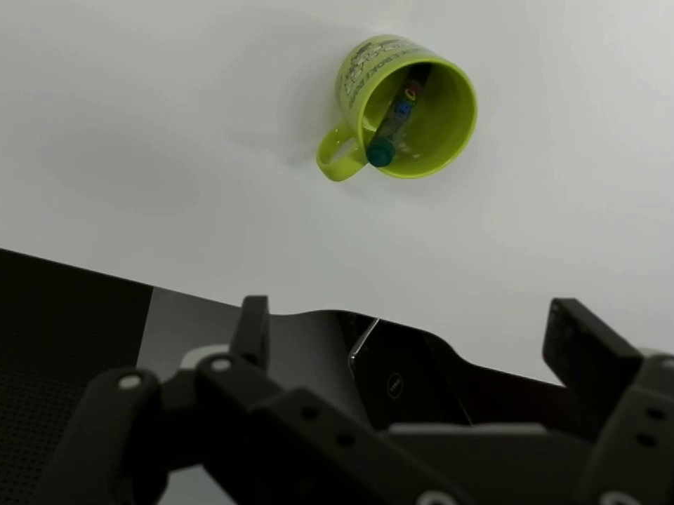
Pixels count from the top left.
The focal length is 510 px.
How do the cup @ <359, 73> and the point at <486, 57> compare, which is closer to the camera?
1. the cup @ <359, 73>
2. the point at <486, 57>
1.

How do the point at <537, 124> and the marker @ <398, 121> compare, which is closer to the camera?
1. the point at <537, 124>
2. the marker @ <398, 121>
2.

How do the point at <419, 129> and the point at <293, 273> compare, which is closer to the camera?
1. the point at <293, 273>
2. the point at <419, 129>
2.

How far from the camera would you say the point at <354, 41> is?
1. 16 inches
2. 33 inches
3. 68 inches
1.

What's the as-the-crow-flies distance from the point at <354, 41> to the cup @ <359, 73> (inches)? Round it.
2 inches

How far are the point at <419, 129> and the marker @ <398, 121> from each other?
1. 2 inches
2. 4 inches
1.

